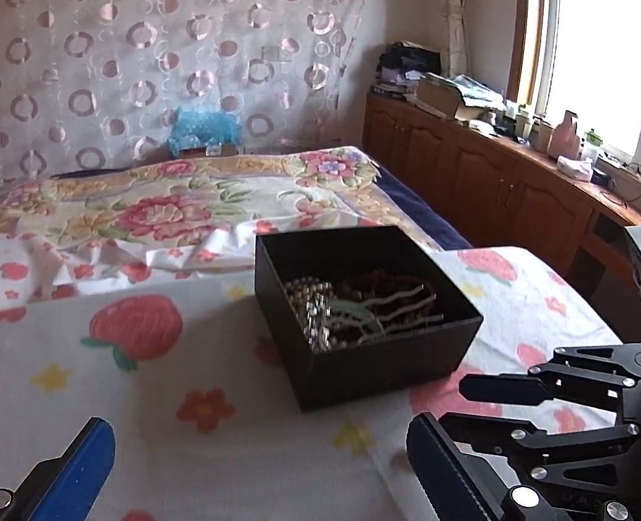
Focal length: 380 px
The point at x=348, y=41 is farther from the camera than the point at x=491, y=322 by 160.9 cm.
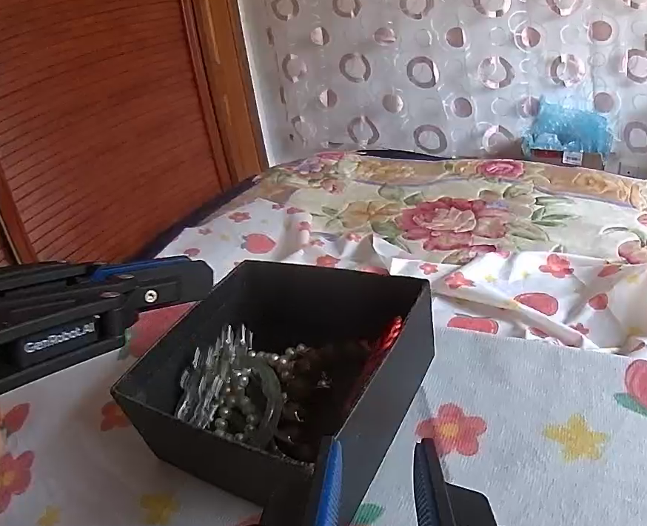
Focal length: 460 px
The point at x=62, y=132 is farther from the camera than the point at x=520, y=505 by 72.8 cm.
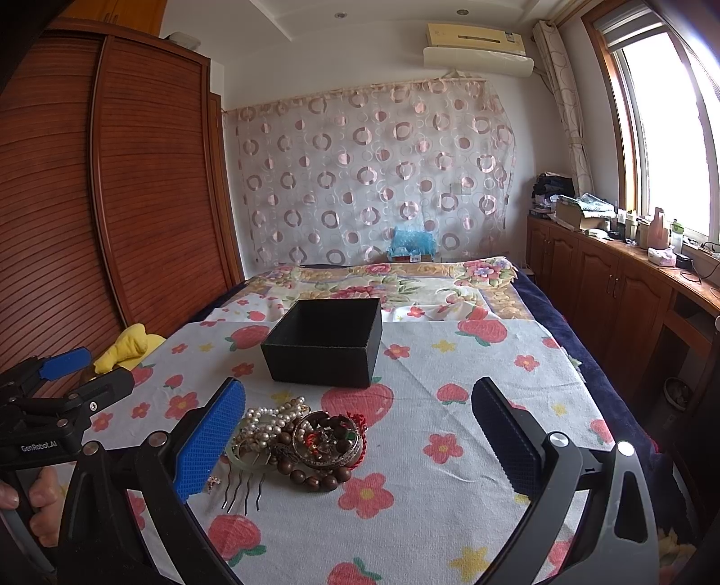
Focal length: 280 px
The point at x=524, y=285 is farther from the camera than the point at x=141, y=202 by 35.9 cm.
